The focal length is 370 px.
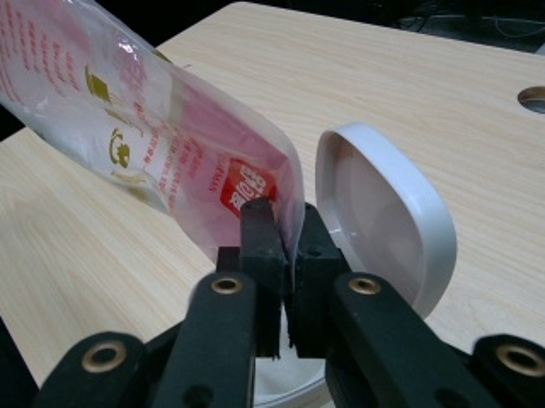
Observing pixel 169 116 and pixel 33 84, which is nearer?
pixel 169 116

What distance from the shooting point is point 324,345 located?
79 millimetres

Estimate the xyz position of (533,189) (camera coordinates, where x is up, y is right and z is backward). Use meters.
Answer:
(0.012, 0.222, -0.333)

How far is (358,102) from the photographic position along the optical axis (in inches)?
17.53

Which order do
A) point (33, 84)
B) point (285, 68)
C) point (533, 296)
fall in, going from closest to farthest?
point (33, 84)
point (533, 296)
point (285, 68)

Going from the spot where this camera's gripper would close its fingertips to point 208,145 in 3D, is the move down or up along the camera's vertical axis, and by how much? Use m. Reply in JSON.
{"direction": "up", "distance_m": 0.026}

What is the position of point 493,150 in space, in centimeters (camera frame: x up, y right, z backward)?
(5.1, 20.9, -36.8)

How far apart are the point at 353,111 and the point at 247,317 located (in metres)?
0.407

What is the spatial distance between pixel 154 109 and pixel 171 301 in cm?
21.8

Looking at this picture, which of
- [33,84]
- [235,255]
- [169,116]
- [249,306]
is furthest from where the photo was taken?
[33,84]

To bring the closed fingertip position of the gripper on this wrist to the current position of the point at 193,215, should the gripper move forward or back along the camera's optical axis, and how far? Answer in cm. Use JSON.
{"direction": "forward", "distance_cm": 3.8}

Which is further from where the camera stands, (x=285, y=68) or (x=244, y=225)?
(x=285, y=68)

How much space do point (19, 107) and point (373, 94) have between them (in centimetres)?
38.7

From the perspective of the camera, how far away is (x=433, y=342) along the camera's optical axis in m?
0.058

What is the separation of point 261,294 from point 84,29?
0.332 ft

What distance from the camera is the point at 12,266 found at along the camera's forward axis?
0.352m

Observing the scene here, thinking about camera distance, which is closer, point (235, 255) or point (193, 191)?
point (235, 255)

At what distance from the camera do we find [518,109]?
1.315 ft

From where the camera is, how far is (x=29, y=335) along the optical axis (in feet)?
0.981

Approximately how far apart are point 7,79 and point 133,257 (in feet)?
0.722

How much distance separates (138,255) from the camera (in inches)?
13.39

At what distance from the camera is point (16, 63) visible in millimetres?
139

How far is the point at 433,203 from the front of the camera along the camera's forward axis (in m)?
0.119

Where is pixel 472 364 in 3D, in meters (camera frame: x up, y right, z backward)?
(-0.025, 0.031, -0.061)

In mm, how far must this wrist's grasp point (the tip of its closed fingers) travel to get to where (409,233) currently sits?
47

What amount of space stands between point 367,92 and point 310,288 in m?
0.420

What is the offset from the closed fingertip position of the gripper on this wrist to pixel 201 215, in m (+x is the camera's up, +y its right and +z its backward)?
(0.002, -0.028, -0.035)
